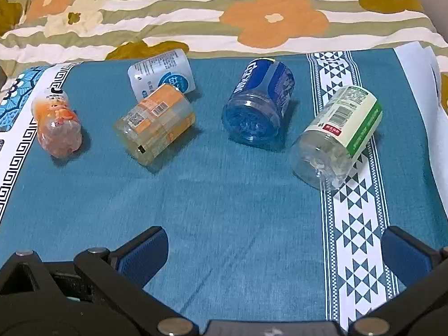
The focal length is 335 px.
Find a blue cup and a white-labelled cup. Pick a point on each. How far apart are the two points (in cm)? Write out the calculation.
Blue cup: at (260, 101), depth ≈ 34.4 cm
White-labelled cup: at (162, 77), depth ≈ 38.3 cm
Difference in the image plane ≈ 12.8 cm
Depth difference = 38.3 - 34.4 = 3.9 cm
Straight-line distance = sqrt(difference in the image plane^2 + depth difference^2) = sqrt(12.8^2 + 3.9^2) = 13.4 cm
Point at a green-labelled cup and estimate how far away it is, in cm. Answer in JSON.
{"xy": [339, 137], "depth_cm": 31.7}
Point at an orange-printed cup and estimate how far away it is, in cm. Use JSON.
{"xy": [59, 124], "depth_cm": 33.5}
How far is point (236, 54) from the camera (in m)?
0.779
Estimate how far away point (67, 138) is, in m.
0.353
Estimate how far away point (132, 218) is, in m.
0.329
